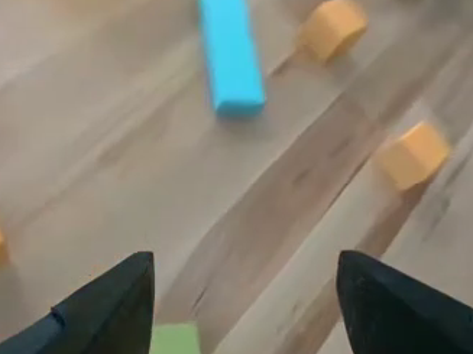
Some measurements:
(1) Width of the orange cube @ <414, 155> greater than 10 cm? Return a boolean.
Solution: False
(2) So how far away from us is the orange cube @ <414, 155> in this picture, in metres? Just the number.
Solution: 0.288
